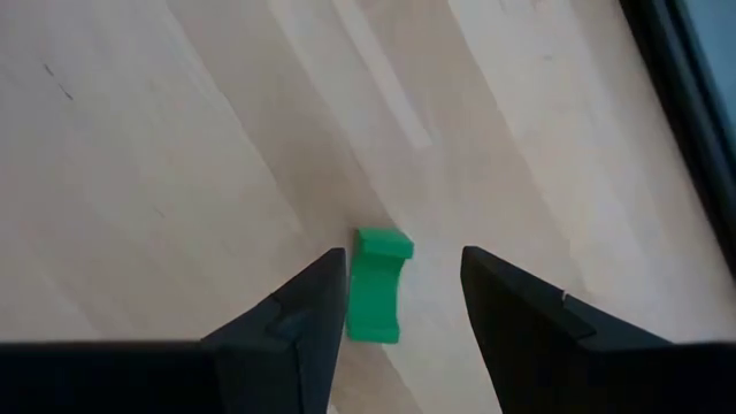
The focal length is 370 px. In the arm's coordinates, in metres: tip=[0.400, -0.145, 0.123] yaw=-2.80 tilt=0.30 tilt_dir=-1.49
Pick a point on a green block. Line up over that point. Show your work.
Green block: pixel (384, 246)
Going straight down, the gripper lands at: (366, 224)
Gap right in the picture ≈ 0.008 m
Gap up in the picture ≈ -0.010 m
Picture right, in the arm's axes = (cos(yaw), sin(yaw)) = (cos(-2.80), sin(-2.80)) = (-0.942, -0.335)
Picture up, in the arm's axes = (-sin(yaw), cos(yaw)) = (0.335, -0.942)
Move = gap right * picture right + gap up * picture up = 0.008 * (-0.942, -0.335) + (-0.010) * (0.335, -0.942) = (-0.011, 0.007) m
New position = tip + move = (0.400, -0.145) + (-0.011, 0.007) = (0.389, -0.138) m
Length of the move = sqrt((-0.011)^2 + 0.007^2) = 0.013 m
Lined up before moving (within 0.02 m)? 0.013 < 0.02, so yes
